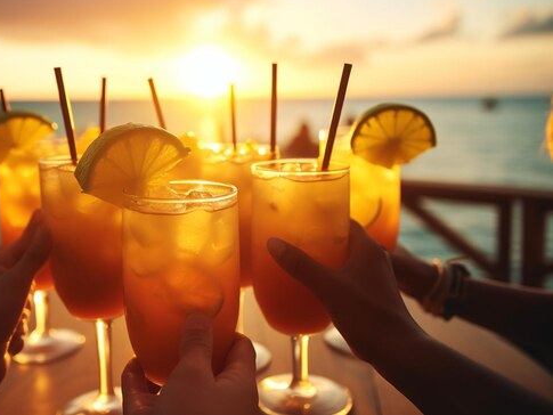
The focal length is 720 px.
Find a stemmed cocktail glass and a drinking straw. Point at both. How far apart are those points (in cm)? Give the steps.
Stemmed cocktail glass: at (240, 177), depth ≈ 58.8 cm
Drinking straw: at (336, 115), depth ≈ 49.3 cm
Gap across the image ≈ 7.4 cm
Depth gap = 58.8 − 49.3 = 9.5 cm
Distance = √(gap across the image² + depth gap²) = √(7.4² + 9.5²) = 12.0 cm
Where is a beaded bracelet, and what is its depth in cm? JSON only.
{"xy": [446, 290], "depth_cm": 60.7}
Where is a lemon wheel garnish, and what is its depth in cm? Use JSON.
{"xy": [128, 161], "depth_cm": 43.5}
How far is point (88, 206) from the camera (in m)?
0.508
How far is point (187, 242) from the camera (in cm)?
43.4
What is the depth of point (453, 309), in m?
0.616
